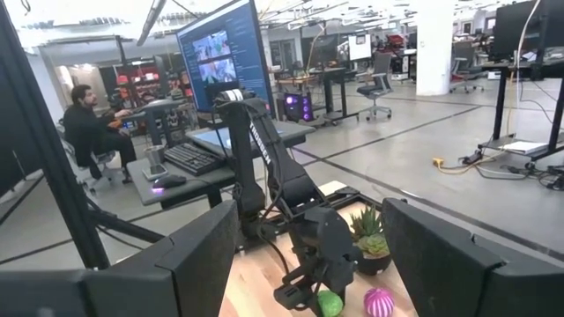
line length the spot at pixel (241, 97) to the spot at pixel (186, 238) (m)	0.57
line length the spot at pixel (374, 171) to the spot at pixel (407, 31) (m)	3.90
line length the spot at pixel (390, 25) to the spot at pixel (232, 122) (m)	5.91
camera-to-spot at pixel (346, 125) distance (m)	5.11
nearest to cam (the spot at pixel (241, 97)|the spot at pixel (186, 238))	spot at pixel (186, 238)
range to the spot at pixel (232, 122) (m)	0.63
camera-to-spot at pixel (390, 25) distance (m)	5.50
